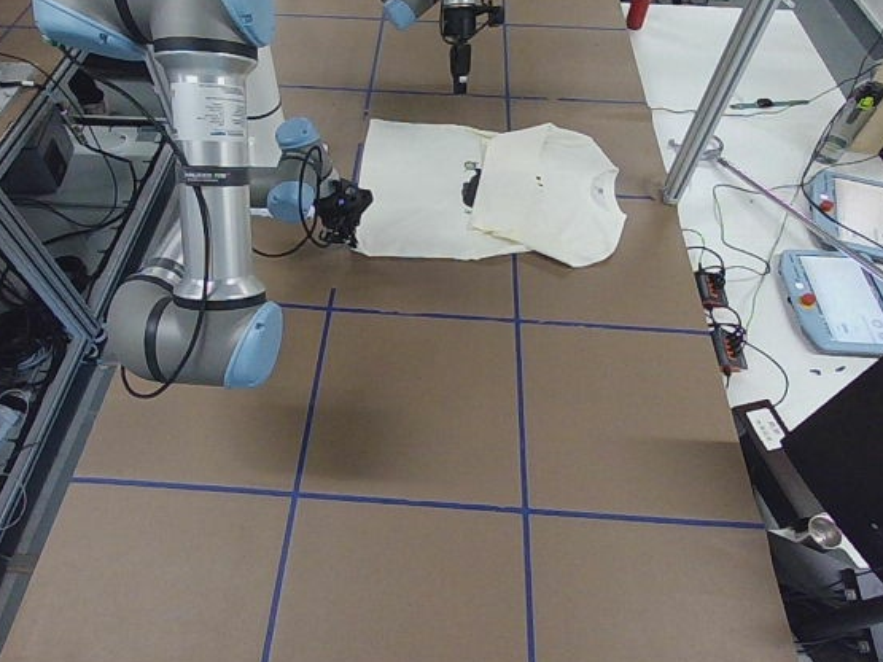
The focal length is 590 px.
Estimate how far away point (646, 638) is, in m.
0.90
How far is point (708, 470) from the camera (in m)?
1.05
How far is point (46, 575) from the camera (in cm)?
95.1
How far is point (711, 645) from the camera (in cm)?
88.9
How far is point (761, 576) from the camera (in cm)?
94.8
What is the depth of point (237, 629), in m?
0.91
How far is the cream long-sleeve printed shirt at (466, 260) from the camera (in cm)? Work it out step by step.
Physical size: about 51.2 cm
Edges: (353, 253), (579, 268)
Apparent size = sqrt((579 - 353)^2 + (268 - 253)^2) = 226 px
Distance = focal length * physical size / apparent size = 590 * 51.2 / 226 = 133.7 cm
